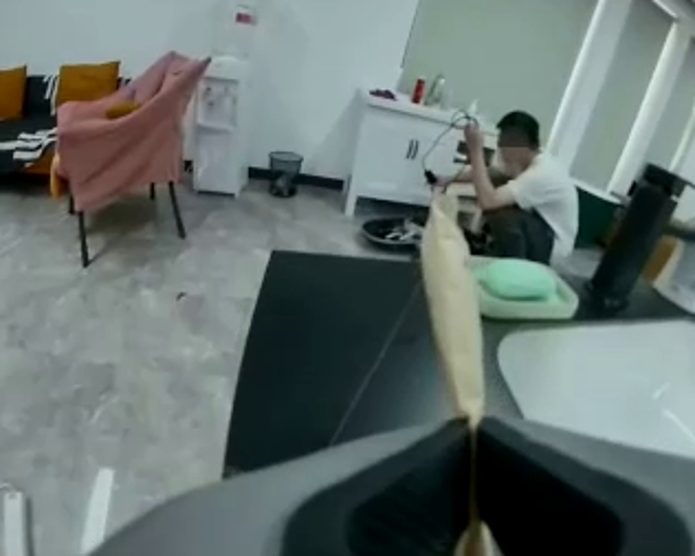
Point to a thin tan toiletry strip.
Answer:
[449,304]

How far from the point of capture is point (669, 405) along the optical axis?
0.750 ft

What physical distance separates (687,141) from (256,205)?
4.443 m

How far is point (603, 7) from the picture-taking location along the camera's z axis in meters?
1.737

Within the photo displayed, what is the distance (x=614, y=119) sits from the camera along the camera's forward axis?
2335mm

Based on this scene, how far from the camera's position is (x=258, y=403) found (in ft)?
0.657

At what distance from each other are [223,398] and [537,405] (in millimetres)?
1009

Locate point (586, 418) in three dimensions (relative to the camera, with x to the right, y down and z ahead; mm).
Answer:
(192, 126, 221)

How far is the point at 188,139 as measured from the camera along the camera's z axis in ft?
7.428

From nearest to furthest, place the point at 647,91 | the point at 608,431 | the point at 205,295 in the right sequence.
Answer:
the point at 608,431
the point at 205,295
the point at 647,91

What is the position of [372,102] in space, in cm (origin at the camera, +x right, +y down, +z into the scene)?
(10.2, -102.9, 183.0)

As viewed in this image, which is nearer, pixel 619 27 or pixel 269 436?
pixel 269 436

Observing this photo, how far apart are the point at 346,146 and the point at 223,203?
965mm

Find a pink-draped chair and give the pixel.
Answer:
(115, 128)

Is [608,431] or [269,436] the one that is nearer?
[269,436]

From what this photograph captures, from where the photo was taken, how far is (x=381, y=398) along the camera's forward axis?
211mm

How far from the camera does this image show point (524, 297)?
0.295 m

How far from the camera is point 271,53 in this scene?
6.796 feet

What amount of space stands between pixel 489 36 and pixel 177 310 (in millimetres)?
2693
